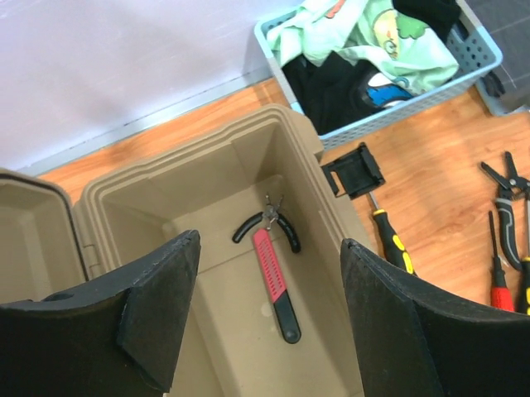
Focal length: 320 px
Q1. To push the black latch out of the shot without it ever being centred, should the camera turn left or right?
A1. left

Q2. Which side of the black latch do I nudge, right or left, so it ends up closer to the middle of the image?
A2. right

